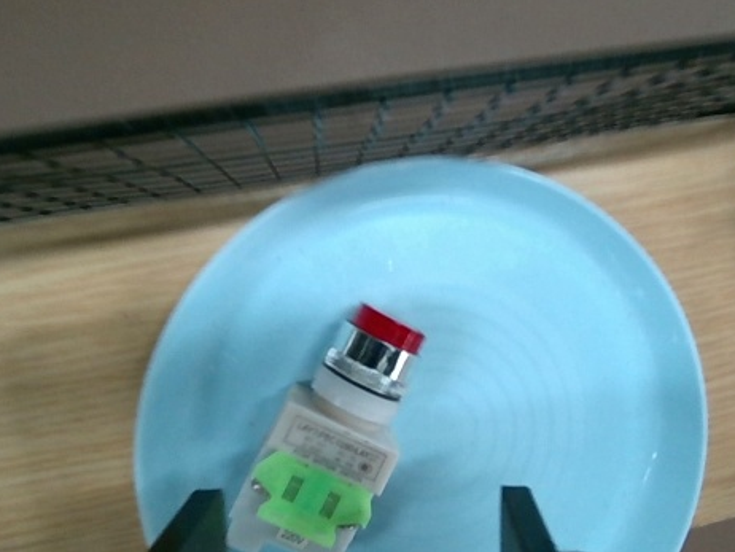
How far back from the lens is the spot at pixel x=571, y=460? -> about 22.5 centimeters
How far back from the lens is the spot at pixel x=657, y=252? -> about 23.1 centimeters
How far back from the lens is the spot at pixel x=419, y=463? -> about 21.8 centimeters
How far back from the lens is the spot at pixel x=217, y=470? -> about 20.4 centimeters
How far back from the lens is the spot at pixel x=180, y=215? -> about 20.2 centimeters
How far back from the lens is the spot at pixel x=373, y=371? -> about 19.0 centimeters
